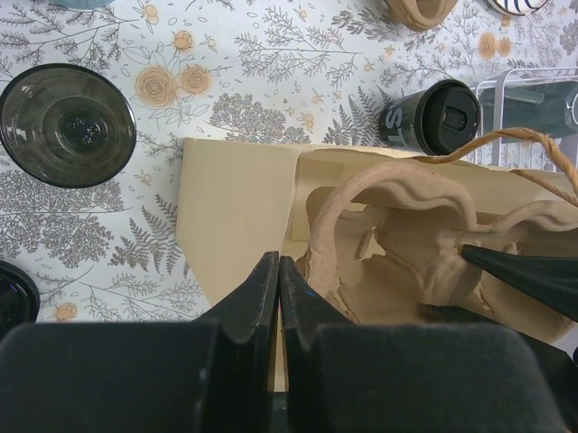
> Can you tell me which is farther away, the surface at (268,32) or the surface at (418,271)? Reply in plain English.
Probably the surface at (268,32).
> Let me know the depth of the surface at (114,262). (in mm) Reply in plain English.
Around 373 mm.
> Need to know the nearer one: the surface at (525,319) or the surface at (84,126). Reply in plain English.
The surface at (525,319) is the nearer one.
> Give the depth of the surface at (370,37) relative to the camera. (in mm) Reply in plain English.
I'd estimate 452 mm.
